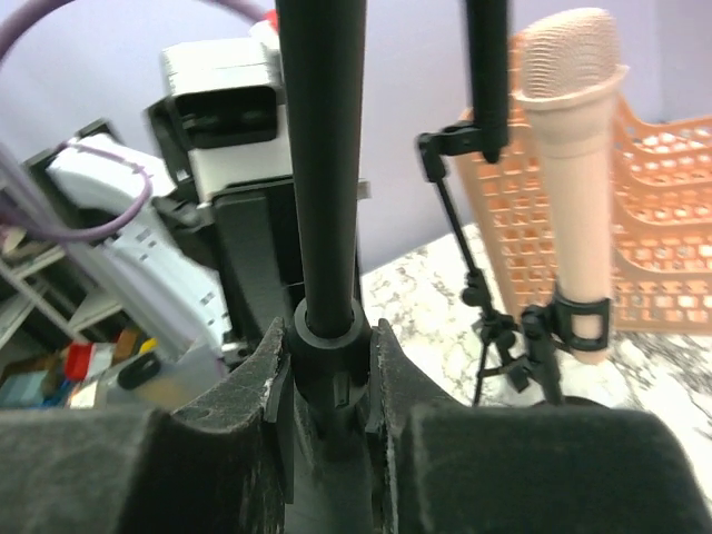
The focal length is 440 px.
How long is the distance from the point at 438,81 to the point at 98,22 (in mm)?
506

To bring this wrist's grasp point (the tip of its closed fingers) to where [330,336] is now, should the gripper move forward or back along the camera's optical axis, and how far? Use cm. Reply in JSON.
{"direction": "back", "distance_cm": 3.7}

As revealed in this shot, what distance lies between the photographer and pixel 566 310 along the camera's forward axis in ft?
0.952

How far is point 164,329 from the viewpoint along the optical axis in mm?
843

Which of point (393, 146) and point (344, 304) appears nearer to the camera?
point (344, 304)

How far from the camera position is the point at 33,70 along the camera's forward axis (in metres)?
0.610

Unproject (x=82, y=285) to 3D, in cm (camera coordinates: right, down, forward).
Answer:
(-168.0, 9.2, 262.3)

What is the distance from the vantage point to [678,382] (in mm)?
430

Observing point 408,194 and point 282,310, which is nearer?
point 282,310

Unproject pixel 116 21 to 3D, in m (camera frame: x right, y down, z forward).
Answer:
(-0.337, -0.345, 0.597)

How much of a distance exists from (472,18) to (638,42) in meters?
0.637

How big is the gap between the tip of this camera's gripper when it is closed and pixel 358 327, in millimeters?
36

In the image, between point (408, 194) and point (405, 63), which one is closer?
point (405, 63)

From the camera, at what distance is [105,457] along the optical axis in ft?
0.103

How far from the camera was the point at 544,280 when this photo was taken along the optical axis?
0.502 metres

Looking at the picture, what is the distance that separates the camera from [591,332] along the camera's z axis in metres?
0.293

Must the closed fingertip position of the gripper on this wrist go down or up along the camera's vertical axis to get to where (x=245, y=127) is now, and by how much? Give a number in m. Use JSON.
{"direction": "up", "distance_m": 0.080}

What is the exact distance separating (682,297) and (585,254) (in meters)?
0.272

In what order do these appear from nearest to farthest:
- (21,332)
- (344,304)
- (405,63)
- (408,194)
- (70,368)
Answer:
1. (344,304)
2. (405,63)
3. (408,194)
4. (70,368)
5. (21,332)

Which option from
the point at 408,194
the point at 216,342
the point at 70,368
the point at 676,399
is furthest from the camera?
the point at 70,368

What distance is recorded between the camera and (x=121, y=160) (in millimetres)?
402

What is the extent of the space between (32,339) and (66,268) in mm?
475

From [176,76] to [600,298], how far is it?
0.268 metres

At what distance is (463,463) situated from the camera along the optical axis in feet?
0.101

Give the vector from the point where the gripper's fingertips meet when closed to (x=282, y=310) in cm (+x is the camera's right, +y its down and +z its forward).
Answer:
(-2.7, -0.2, 3.8)

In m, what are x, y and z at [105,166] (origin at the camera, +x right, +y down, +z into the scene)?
(-0.237, -0.097, 0.402)

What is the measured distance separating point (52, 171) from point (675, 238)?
2.173 feet
